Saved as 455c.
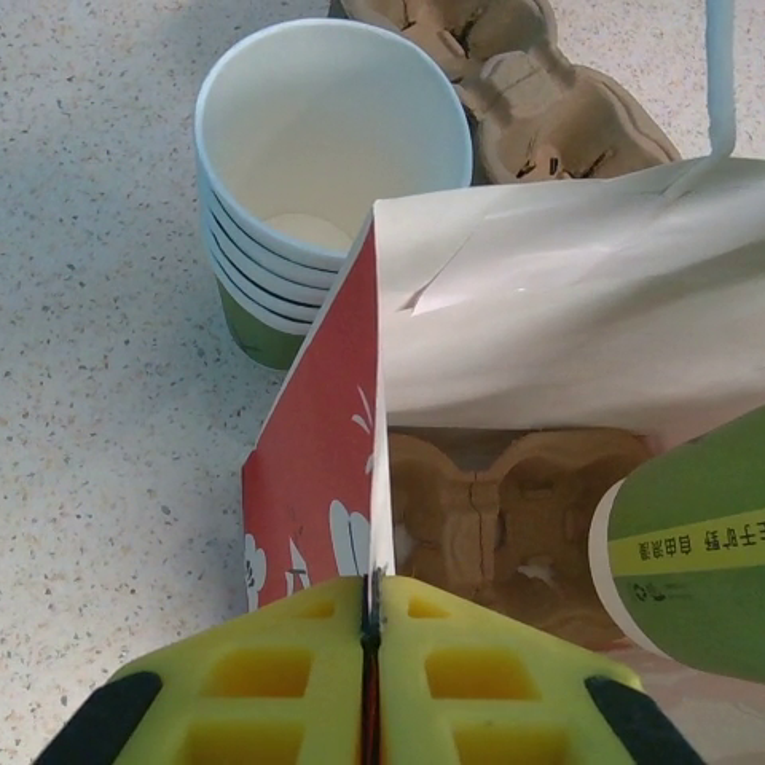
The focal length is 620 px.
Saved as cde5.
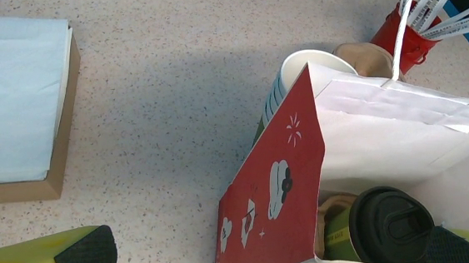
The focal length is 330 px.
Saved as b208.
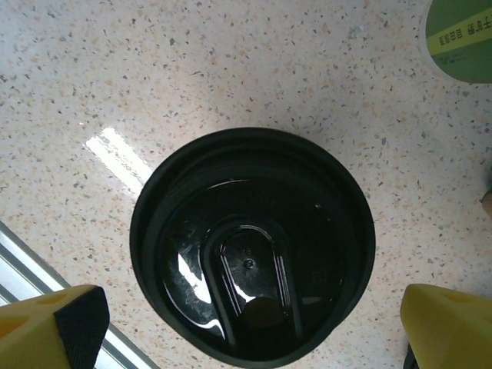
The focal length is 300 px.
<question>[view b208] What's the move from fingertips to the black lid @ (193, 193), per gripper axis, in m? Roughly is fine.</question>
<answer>0.02 metres to the left, 0.03 metres up, 0.01 metres forward</answer>
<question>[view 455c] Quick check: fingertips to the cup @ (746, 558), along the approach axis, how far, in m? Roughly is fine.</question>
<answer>~0.04 metres</answer>
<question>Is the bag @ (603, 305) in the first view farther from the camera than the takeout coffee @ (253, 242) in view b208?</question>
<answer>Yes</answer>
